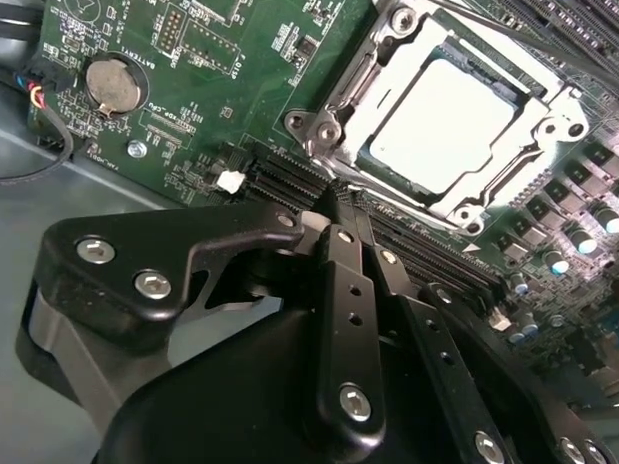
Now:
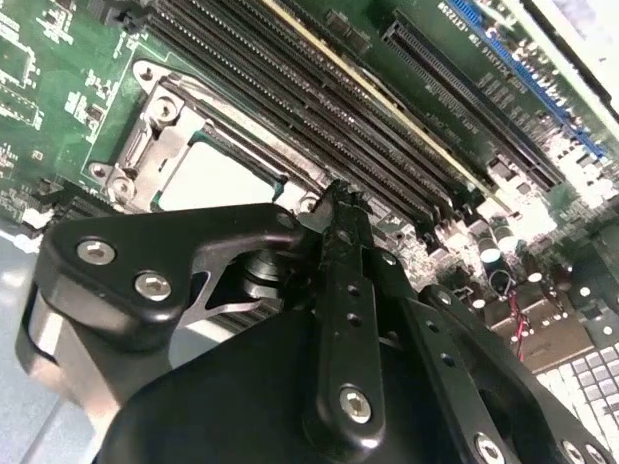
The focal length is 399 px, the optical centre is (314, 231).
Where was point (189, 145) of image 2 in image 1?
[422, 67]
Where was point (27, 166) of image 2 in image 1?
[211, 128]
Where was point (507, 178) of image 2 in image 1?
out of view
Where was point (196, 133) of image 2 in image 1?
[435, 50]
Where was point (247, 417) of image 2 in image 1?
on the gripper
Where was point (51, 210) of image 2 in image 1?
[241, 174]
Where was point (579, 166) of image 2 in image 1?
out of view
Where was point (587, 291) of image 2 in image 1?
out of view
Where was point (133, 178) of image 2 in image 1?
[344, 121]
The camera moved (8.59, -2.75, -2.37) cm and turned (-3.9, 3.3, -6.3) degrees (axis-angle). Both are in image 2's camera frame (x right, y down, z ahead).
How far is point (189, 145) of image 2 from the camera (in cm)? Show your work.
Same point in image 1: (422, 67)
Lens distortion: small
With the camera's turn undone = (422, 67) rotated by (3.9, -3.3, 6.3) degrees = (420, 49)
Shift in x = 420 − 189 = 231 px
Pixels from centre = 420 − 314 = 106 px
Depth = (focal length × move right − pixels from centre × move ahead) ÷ shift = (399 × 8.59 − 106 × (-2.37)) ÷ 231 = (3427.41 − (-251.22)) ÷ 231 = 3678.63 ÷ 231 = 15.9 cm
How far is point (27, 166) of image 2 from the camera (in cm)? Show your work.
Same point in image 1: (211, 128)
Lens distortion: small
With the camera's turn undone = (211, 128) rotated by (3.9, -3.3, 6.3) degrees = (198, 84)
Shift in x = 198 − 27 = 171 px
Pixels from centre = 198 − 314 = -116 px
Depth = (focal length × move right − pixels from centre × move ahead) ÷ shift = (399 × 8.59 − (-116) × (-2.37)) ÷ 171 = (3427.41 − 274.92) ÷ 171 = 3152.49 ÷ 171 = 18.4 cm
